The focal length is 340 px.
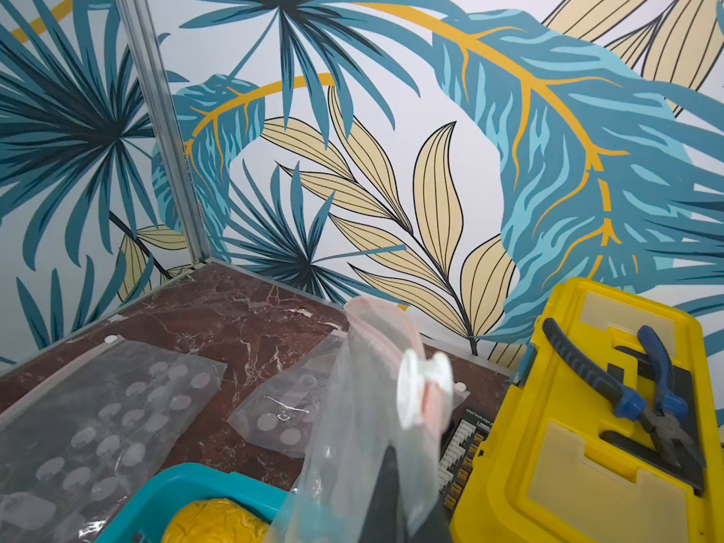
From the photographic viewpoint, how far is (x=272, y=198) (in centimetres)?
69.1

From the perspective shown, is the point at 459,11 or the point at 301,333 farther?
the point at 301,333

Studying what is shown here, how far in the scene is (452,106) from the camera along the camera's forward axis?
1.471 ft

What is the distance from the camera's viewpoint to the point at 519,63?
389 mm

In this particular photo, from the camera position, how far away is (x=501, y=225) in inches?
18.94

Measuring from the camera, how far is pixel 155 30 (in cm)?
65.8

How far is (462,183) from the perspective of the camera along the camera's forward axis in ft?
1.594

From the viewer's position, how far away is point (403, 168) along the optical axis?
1.717ft

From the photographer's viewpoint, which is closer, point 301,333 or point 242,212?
point 301,333

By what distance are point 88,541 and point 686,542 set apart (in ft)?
1.709

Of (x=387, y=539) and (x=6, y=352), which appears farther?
(x=6, y=352)

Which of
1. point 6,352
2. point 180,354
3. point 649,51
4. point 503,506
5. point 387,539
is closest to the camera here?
point 387,539

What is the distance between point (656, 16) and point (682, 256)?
25.4cm

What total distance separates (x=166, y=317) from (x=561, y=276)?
0.674 meters

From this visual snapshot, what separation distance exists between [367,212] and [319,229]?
116 millimetres

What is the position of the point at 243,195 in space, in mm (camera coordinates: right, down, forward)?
(-235, -145, 729)

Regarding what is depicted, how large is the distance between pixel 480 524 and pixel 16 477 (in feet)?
1.723

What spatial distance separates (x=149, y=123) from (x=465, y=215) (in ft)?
2.096

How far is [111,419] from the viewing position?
0.501m

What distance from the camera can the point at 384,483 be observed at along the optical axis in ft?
0.255

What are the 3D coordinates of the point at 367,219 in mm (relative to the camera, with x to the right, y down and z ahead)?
(13, -84, 598)

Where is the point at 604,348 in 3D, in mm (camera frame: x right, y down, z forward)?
(251, 74, 326)

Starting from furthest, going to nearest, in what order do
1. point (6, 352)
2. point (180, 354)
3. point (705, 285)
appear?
point (6, 352), point (180, 354), point (705, 285)
